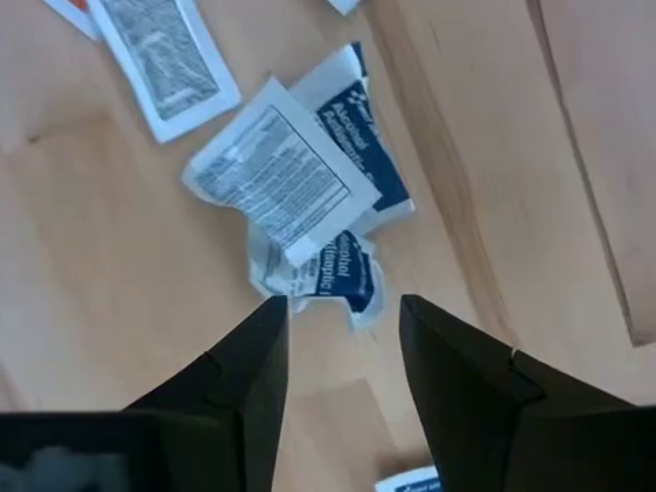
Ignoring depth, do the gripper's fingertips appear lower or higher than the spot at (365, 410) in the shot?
Higher.

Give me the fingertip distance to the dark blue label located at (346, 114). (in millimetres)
Approximately 65 mm.

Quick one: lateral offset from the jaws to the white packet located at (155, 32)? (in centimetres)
Left: 6.0 cm.

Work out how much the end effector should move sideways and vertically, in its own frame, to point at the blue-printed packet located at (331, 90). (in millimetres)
Left: 5 mm; up: 52 mm.

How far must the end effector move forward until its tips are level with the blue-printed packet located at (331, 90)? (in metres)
Approximately 0.048 m.

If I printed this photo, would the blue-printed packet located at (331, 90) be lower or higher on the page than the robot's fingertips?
Higher.

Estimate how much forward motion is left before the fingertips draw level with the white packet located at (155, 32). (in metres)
Approximately 0.058 m.

